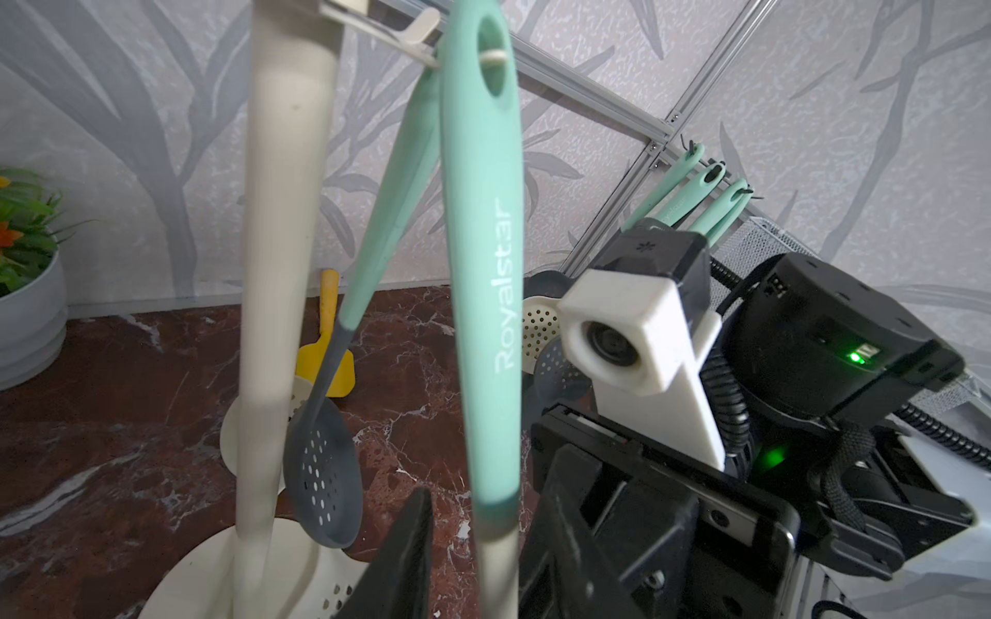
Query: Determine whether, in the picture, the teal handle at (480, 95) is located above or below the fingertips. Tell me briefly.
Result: The teal handle at (480, 95) appears above the fingertips in the picture.
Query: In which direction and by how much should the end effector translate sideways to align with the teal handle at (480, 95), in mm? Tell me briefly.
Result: Best guess: 2 mm left.
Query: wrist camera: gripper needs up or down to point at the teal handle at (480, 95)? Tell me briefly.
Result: Up, in its own frame.
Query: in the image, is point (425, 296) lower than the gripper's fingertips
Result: No.
